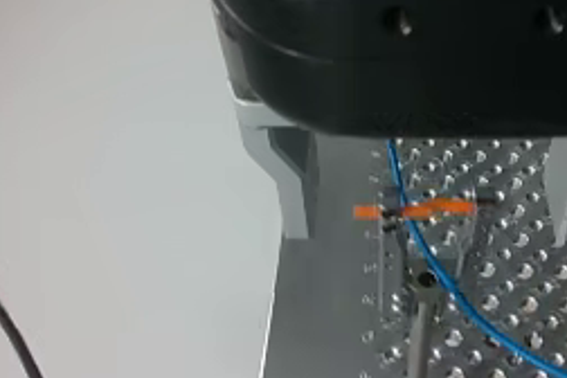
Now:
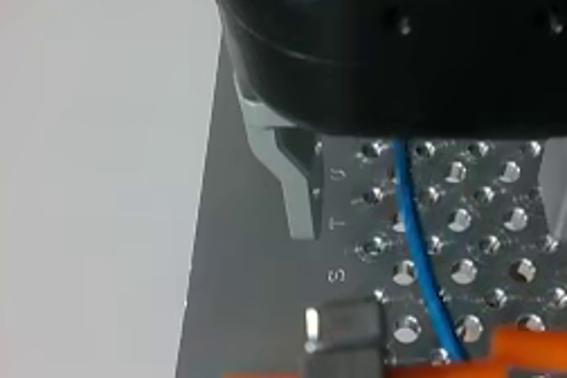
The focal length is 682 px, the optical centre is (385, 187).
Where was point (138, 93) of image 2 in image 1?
[244, 152]
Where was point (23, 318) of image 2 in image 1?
[176, 283]
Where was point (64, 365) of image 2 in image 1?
[201, 311]
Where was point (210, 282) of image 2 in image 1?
[290, 267]
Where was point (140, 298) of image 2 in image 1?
[247, 274]
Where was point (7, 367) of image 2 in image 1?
[167, 311]
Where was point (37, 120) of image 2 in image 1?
[179, 166]
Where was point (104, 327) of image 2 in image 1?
[225, 290]
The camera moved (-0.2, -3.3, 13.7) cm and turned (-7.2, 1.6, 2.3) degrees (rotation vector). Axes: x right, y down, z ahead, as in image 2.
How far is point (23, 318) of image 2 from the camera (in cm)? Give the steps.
Same point in image 1: (176, 283)
Lens distortion: small
Without the rotation = (176, 283) rotated by (7.2, -1.6, -2.3) degrees = (160, 206)
Shift in x = 160 - 23 = 137 px
Pixels from centre = 160 - 385 = -225 px
Depth = (focal length * move right - pixels from centre * move ahead) / shift = (682 * (-0.2) - (-225) * 13.7) / 137 = (-136.4 - (-3082.5)) / 137 = 2946.1 / 137 = 21.5 cm
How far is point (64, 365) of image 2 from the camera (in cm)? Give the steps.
Same point in image 1: (201, 311)
Lens distortion: small
Without the rotation = (201, 311) rotated by (7.2, -1.6, -2.3) degrees = (187, 232)
Shift in y = 232 - 365 = -133 px
Pixels from centre = 232 - 187 = 45 px
Depth = (focal length * move down - pixels from centre * move ahead) / shift = (682 * (-3.3) - 45 * 13.7) / (-133) = (-2250.6 - 616.5) / (-133) = -2867.1 / (-133) = 21.6 cm
